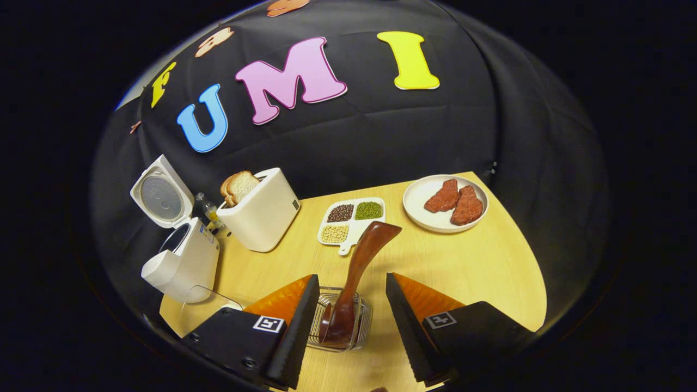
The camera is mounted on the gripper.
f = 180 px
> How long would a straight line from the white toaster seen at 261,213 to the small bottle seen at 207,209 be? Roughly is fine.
0.39 m
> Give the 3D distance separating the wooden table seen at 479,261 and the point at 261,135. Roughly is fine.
0.76 m
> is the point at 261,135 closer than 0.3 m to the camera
Nope
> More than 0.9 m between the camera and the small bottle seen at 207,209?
Nope
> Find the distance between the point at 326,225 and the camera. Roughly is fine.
0.43 m
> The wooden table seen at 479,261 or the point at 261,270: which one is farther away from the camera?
The point at 261,270
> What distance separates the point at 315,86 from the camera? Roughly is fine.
0.44 m
